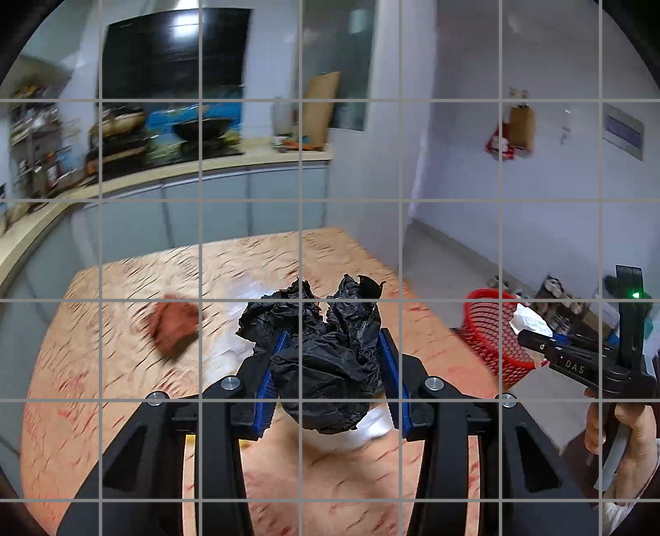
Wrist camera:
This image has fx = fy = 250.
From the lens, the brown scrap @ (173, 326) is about 25.2 centimeters away.
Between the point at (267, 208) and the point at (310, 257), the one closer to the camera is the point at (310, 257).
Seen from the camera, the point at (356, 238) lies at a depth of 110.5 centimeters.
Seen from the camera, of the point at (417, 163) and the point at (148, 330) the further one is the point at (417, 163).
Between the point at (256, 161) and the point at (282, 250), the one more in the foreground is the point at (282, 250).
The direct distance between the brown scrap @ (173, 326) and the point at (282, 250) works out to 27.7 centimeters.
